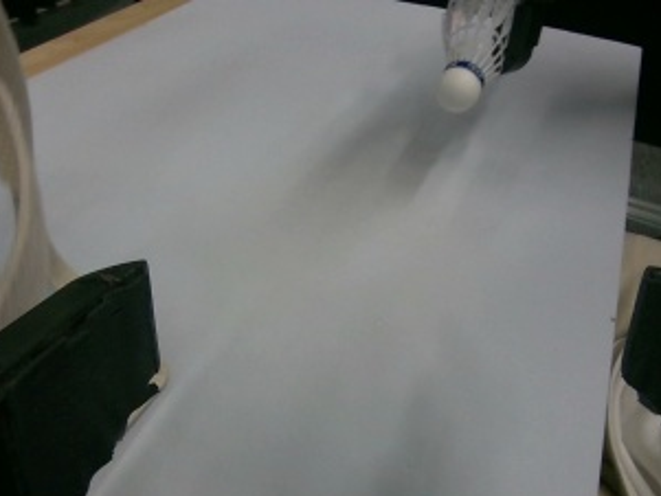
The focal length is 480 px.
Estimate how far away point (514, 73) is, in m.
0.46
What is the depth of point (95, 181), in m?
0.33
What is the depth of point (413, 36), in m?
0.52
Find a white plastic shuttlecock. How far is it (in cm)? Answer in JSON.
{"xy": [488, 34], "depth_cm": 28.0}
